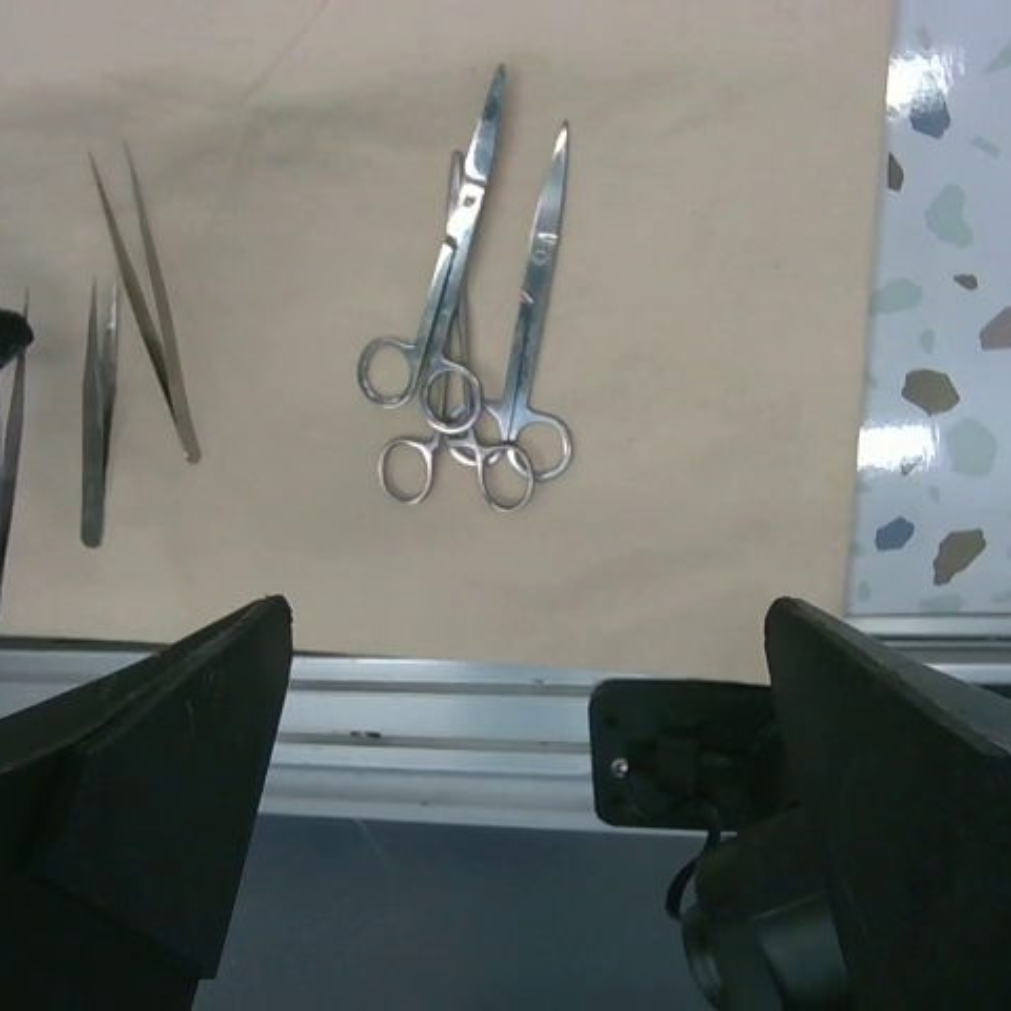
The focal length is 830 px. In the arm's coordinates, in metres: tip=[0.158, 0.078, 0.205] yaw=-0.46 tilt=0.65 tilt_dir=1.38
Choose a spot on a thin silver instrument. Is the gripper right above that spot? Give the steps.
Thin silver instrument: at (161, 335)
Going straight down, the gripper lands at: (628, 442)
Error right in the picture ≈ -0.203 m
Error up in the picture ≈ 0.041 m
Picture right, in the arm's axes = (cos(yaw), sin(yaw)) = (cos(-0.46), sin(-0.46)) = (0.896, -0.444)
Picture up, in the arm's axes = (-sin(yaw), cos(yaw)) = (0.444, 0.896)
Move = error right * picture right + error up * picture up = -0.203 * (0.896, -0.444) + 0.041 * (0.444, 0.896) = (-0.164, 0.127) m
New position = tip + move = (0.158, 0.078) + (-0.164, 0.127) = (-0.006, 0.205) m
Distance to move = sqrt((-0.164)^2 + 0.127^2) = 0.207 m
Lined up (within 0.02 m)? 0.207 >= 0.02, so no
